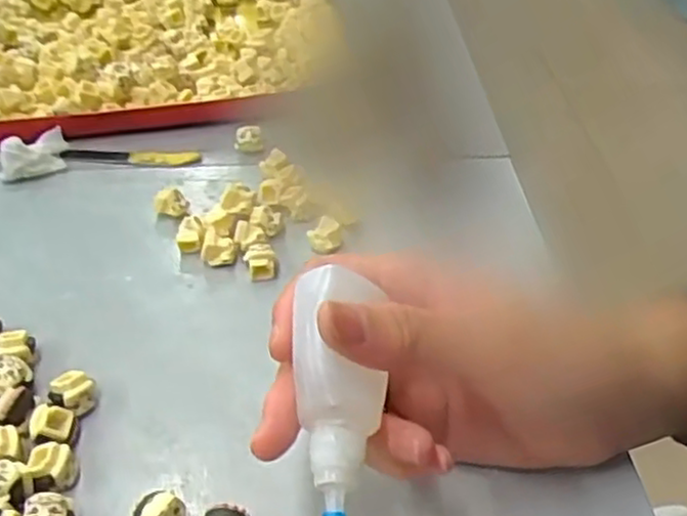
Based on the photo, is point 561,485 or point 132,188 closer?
point 561,485

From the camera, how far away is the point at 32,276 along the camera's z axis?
0.348 meters

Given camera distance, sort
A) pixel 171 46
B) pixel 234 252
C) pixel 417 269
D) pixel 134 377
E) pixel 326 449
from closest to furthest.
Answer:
pixel 326 449 < pixel 417 269 < pixel 134 377 < pixel 234 252 < pixel 171 46

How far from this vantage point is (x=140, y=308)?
333 millimetres

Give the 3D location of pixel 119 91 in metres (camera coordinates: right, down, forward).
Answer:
(-0.125, -0.093, 0.428)

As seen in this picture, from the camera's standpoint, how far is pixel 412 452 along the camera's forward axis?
231 millimetres

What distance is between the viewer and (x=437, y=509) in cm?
26.5

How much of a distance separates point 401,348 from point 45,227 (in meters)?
0.223

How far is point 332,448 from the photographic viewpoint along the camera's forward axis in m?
0.219

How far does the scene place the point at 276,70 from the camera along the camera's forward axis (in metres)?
0.459

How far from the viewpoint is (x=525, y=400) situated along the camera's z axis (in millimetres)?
246

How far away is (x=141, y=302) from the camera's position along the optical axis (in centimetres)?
33.6

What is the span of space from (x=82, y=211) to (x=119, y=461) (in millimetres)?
154

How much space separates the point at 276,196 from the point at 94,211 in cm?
9.4

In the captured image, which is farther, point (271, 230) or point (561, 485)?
point (271, 230)

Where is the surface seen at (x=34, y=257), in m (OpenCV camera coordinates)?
(-0.146, 0.000, 0.358)

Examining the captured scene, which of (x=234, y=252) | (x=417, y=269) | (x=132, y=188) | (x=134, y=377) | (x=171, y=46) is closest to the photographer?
(x=417, y=269)

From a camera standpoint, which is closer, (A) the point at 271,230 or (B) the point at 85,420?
(B) the point at 85,420

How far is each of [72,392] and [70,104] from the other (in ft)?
0.644

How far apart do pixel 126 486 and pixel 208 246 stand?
4.69 inches

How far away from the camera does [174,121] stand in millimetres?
429

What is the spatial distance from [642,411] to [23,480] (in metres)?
0.213

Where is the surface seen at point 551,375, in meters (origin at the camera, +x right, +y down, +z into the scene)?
(0.065, 0.037, 0.243)
